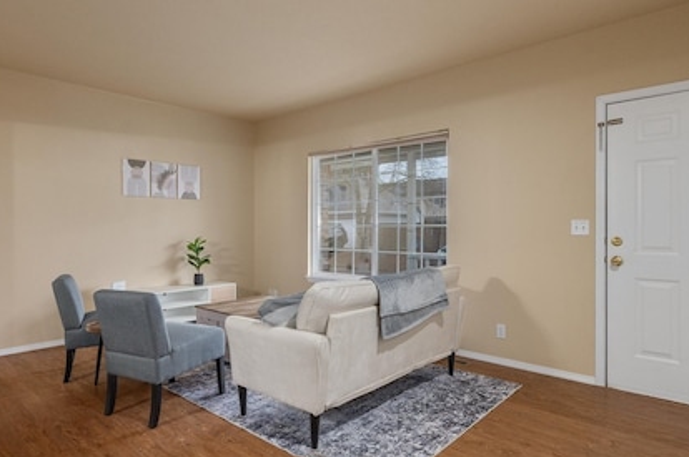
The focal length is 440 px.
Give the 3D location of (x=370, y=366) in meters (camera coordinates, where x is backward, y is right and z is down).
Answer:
(-2.59, 0.14, 0.82)

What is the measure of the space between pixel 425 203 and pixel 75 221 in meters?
3.58

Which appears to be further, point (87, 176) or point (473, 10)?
point (87, 176)

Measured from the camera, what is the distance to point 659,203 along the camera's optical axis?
3232mm

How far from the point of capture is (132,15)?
2903 mm

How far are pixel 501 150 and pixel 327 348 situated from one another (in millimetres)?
2541

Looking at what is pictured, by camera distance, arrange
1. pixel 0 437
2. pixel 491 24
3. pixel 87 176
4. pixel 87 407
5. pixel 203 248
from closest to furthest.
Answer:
pixel 0 437 < pixel 87 407 < pixel 491 24 < pixel 87 176 < pixel 203 248

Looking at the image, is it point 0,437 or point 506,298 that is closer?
point 0,437

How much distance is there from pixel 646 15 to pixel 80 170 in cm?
501

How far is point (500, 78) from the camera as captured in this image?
3908 mm

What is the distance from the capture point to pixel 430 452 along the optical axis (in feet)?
7.63

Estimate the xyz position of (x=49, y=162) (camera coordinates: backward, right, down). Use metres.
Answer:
(-4.05, -2.95, -0.66)

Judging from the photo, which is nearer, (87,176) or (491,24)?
(491,24)

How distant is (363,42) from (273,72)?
1.02 metres

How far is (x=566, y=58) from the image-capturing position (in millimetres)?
3594

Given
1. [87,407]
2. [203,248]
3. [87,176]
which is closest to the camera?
[87,407]

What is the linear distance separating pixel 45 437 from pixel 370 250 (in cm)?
346

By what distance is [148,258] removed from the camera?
15.9 feet

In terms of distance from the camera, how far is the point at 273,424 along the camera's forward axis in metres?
2.57

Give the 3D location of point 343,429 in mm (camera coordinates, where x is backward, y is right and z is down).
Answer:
(-2542, -20, 1181)

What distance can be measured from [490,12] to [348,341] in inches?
95.7

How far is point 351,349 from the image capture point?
2.42 meters

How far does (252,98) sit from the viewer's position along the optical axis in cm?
495
